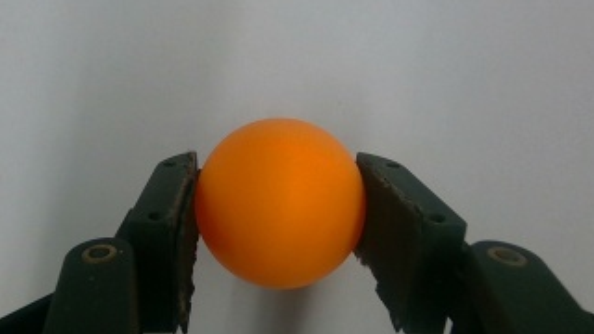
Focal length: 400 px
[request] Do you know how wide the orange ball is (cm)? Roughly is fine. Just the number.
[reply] 4
